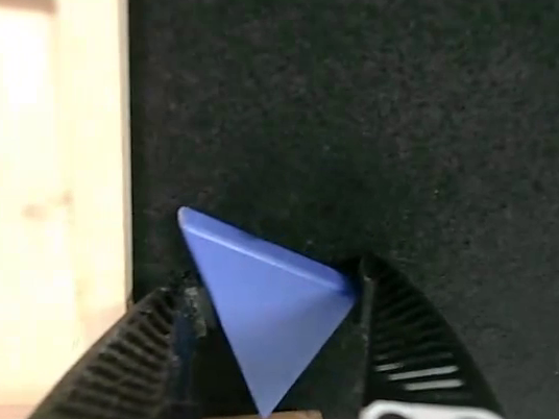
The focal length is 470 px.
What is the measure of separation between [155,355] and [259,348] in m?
0.038

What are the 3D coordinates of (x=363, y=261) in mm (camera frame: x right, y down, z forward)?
(22, 13, 123)

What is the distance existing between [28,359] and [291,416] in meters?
0.077

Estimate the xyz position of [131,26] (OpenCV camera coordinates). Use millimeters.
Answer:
(-29, -36, 92)

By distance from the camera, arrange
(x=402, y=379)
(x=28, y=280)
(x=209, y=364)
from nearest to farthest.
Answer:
(x=402, y=379) < (x=28, y=280) < (x=209, y=364)

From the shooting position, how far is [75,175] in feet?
0.318

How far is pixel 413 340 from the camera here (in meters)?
0.097

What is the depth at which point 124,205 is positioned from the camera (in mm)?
102

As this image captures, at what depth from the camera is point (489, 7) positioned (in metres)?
0.105

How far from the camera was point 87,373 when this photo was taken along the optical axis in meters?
0.087

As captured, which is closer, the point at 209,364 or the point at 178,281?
the point at 178,281

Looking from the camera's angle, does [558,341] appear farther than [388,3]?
Yes

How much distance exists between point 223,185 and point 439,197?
0.056m

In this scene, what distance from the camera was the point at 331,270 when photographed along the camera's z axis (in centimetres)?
12.3

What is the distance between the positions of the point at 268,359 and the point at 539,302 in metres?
0.085

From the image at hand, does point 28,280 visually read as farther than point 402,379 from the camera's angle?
Yes

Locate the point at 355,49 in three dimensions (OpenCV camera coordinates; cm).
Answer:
(1.6, -3.4, 10.3)

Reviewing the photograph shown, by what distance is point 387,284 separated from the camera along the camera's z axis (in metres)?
0.113

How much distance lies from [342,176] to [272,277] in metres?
0.030

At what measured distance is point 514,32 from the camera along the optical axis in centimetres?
10.8

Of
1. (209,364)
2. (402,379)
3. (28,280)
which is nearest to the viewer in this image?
(402,379)

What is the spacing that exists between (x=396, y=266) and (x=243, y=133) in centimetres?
5.7

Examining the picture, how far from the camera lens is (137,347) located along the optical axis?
95 mm
